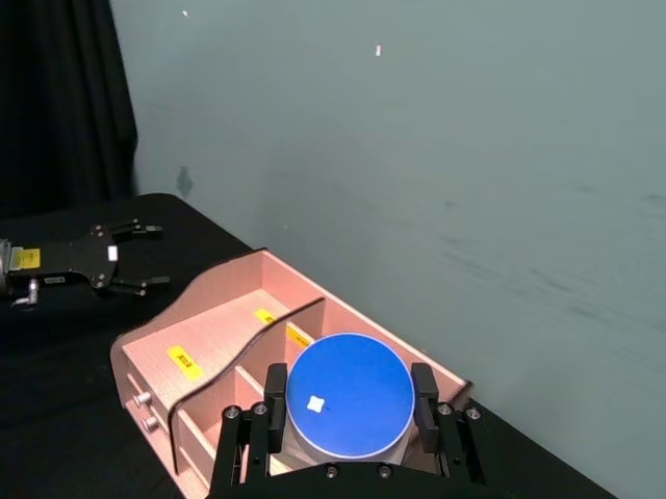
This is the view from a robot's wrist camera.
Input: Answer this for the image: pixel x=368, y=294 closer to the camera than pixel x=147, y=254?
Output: Yes
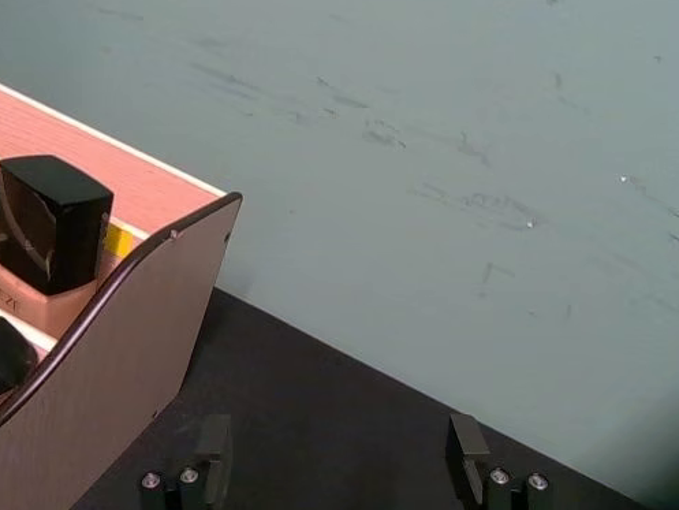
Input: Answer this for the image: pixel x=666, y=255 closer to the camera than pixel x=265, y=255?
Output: Yes
